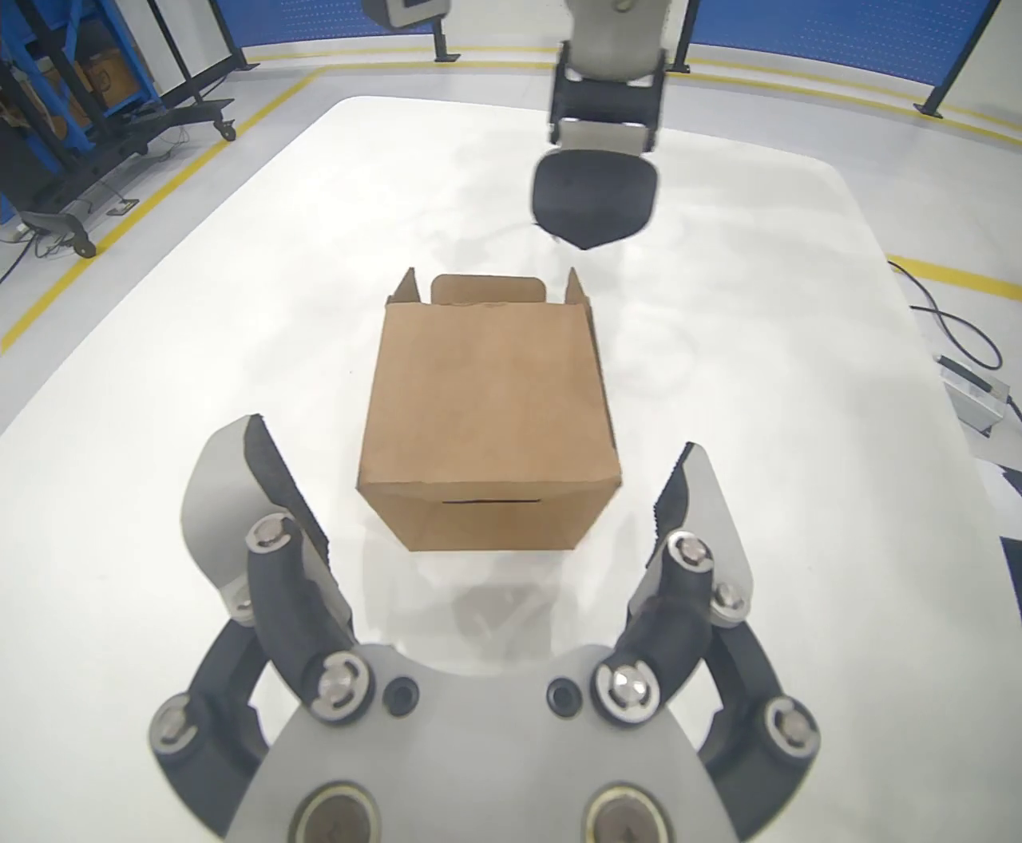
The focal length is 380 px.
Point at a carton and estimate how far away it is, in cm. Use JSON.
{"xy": [487, 397], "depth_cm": 12.9}
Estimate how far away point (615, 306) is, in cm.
27.2
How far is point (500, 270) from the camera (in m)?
0.290
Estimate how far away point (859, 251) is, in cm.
31.0
